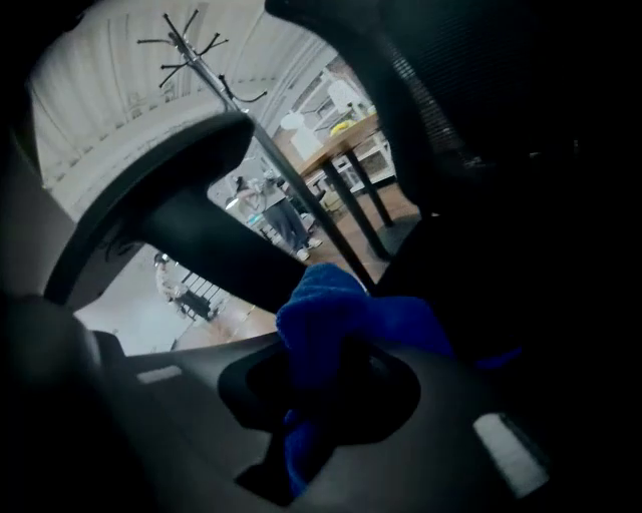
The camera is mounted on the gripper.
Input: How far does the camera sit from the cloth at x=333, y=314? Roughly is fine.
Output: About 86 mm.
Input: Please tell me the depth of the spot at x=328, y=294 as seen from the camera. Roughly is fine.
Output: It's 83 mm away.
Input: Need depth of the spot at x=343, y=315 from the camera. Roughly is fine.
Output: Around 87 mm.
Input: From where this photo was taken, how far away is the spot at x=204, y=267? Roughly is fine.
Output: I'd say 107 mm.
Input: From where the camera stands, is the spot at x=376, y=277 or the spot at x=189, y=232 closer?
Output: Going with the spot at x=189, y=232.
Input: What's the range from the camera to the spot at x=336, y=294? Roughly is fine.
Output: It's roughly 84 mm from the lens.
